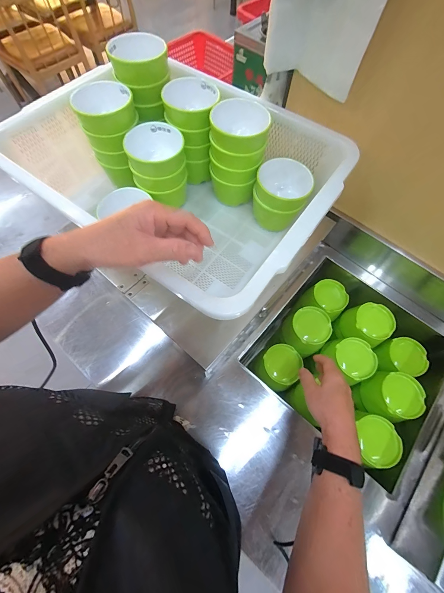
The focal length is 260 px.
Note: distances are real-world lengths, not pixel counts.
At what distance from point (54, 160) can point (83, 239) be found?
0.407 metres

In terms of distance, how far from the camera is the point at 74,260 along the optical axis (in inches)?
10.08

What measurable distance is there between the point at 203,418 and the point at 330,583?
0.292 m

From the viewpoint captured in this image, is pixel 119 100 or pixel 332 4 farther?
pixel 119 100

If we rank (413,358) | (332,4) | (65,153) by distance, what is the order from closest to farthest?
1. (332,4)
2. (65,153)
3. (413,358)

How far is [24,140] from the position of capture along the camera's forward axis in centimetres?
47.9

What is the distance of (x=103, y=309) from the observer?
58.6cm

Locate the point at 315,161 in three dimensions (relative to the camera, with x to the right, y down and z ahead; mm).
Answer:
(184, -266, 504)

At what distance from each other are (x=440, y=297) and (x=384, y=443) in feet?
1.353

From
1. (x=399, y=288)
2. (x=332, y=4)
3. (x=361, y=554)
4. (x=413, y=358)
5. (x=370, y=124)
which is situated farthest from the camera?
(x=399, y=288)

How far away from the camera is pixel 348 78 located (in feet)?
1.291

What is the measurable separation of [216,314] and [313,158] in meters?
0.390

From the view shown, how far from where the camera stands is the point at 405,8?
0.343 meters

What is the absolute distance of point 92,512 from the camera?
171 mm

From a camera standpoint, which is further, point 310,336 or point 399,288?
point 399,288

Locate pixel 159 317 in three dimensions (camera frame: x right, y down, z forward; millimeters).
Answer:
(-126, 42, 518)

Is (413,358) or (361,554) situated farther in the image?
(413,358)

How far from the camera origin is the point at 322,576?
0.259 m

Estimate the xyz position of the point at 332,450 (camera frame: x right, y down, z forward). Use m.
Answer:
(0.146, 0.204, 0.339)

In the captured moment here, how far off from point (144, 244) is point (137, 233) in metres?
0.012

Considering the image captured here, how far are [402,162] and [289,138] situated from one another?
0.218 m

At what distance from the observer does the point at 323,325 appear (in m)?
0.590

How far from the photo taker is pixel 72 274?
273mm
